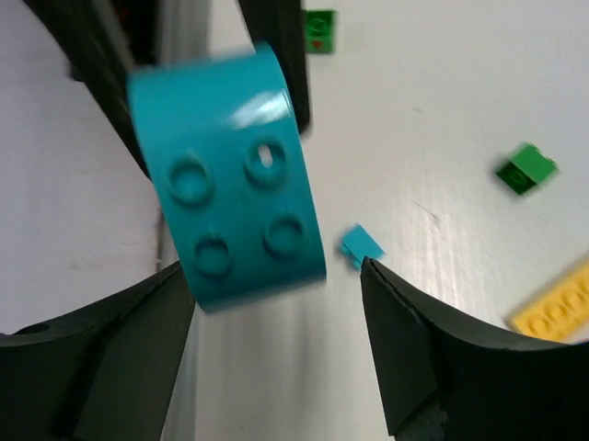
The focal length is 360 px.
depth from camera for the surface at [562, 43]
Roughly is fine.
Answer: Roughly 31 centimetres.
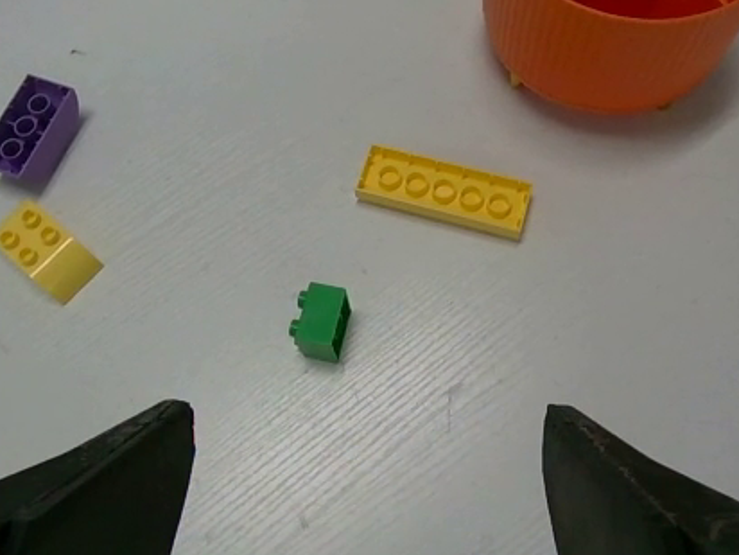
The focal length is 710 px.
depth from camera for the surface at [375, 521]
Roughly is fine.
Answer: Roughly 34 centimetres.
